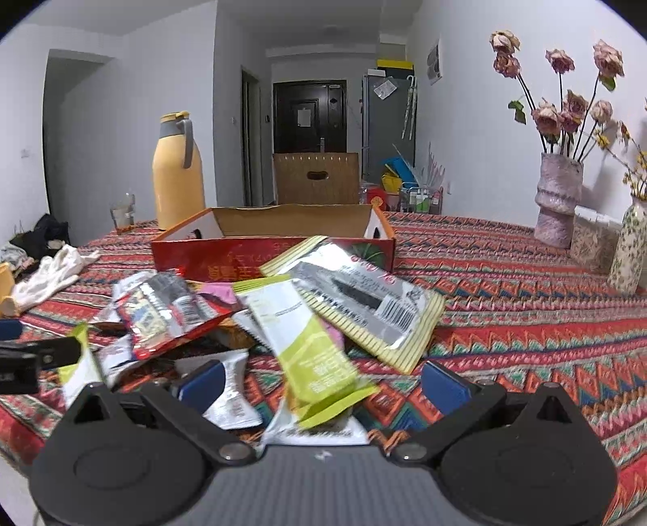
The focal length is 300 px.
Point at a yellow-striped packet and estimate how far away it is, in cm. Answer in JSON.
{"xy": [387, 314], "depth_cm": 26.6}
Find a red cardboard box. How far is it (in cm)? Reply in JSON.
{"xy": [218, 243], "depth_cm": 35.5}
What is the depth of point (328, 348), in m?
0.211
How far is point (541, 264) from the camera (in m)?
0.484
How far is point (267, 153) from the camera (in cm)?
437.5
